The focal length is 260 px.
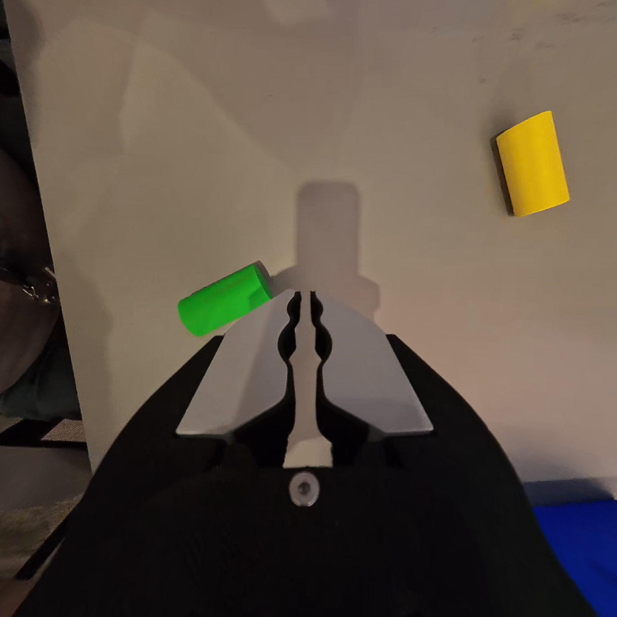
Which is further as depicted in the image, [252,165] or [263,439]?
[252,165]

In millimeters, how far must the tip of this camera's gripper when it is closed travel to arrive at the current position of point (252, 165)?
121

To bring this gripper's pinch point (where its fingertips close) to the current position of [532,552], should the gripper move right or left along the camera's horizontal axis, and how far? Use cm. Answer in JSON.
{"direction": "right", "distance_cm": 4.1}

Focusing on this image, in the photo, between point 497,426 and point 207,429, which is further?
point 497,426

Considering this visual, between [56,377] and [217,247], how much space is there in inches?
12.18

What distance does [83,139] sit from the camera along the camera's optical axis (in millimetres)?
189

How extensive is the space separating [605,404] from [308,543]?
0.331m

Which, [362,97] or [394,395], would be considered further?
[362,97]

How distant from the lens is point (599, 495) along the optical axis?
0.246 metres

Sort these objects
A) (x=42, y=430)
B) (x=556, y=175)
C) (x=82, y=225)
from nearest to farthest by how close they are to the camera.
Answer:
(x=556, y=175), (x=82, y=225), (x=42, y=430)

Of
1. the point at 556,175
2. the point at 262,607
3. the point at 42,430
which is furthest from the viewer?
the point at 42,430

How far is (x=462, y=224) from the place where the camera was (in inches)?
8.15

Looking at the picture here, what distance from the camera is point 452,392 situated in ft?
0.245

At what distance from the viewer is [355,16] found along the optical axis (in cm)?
18.4

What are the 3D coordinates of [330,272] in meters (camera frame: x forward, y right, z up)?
(0.209, 0.018, 0.029)

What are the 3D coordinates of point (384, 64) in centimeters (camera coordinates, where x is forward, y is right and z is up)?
(18.9, 5.6, 17.8)

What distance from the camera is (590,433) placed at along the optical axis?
0.236 m

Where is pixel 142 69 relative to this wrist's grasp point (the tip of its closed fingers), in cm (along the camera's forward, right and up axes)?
(3.9, -11.6, 16.3)

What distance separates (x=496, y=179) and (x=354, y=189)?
112mm

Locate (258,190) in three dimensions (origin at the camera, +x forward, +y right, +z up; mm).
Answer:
(198, -38, 91)

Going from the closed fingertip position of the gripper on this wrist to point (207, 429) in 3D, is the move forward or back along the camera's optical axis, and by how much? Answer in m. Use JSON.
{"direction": "back", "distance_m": 0.080}

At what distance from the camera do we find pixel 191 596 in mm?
38

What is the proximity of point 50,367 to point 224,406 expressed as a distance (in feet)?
1.304

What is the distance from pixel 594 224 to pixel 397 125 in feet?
0.590

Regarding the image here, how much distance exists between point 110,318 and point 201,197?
0.121m

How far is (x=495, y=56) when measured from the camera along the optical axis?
190mm

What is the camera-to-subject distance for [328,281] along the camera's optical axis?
210 millimetres
